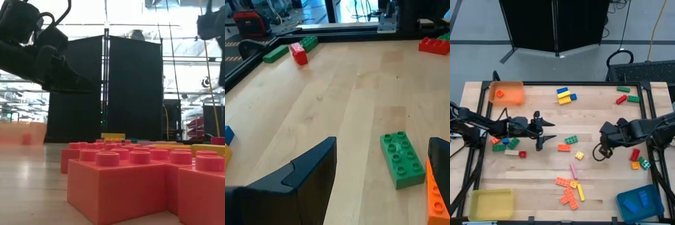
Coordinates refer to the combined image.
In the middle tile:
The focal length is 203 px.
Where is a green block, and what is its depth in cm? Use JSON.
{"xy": [403, 158], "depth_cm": 22.1}
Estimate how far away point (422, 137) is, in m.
0.27
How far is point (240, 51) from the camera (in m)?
0.53
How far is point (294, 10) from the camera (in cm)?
437.2
